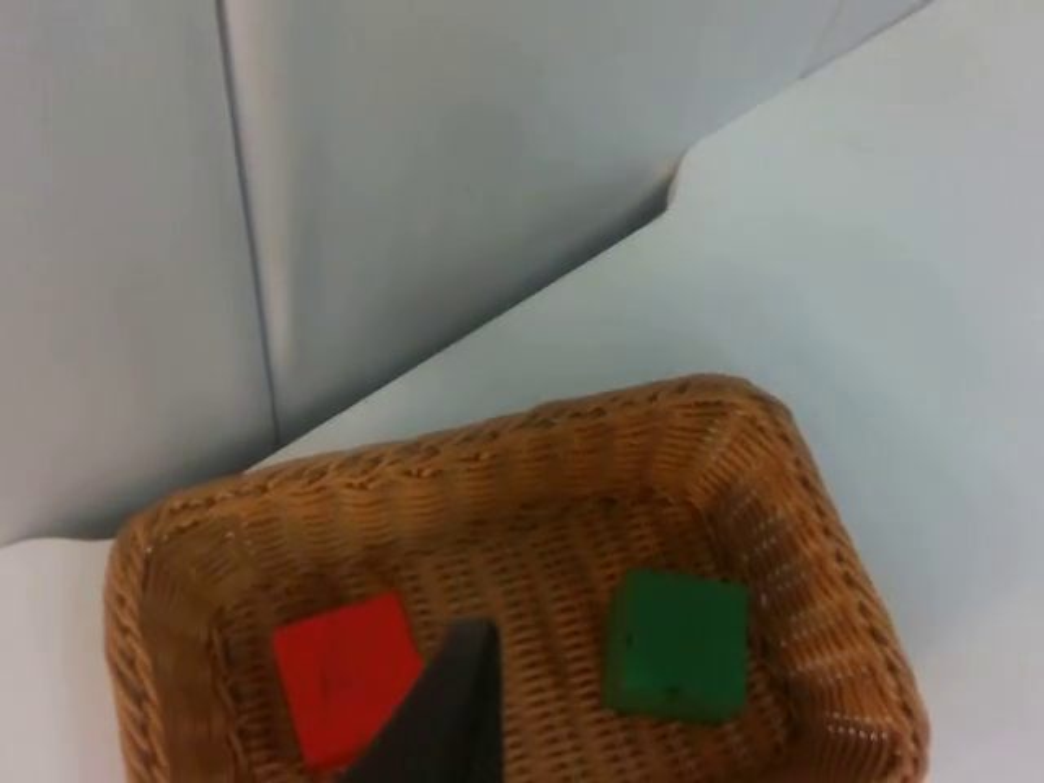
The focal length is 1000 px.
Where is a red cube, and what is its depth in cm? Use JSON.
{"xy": [349, 661], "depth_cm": 36.7}
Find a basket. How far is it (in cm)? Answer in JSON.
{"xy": [513, 521], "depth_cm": 45.3}
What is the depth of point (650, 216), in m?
0.639
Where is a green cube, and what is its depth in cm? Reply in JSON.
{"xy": [676, 637], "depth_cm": 39.2}
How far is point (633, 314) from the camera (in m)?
0.537
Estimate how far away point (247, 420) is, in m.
0.483
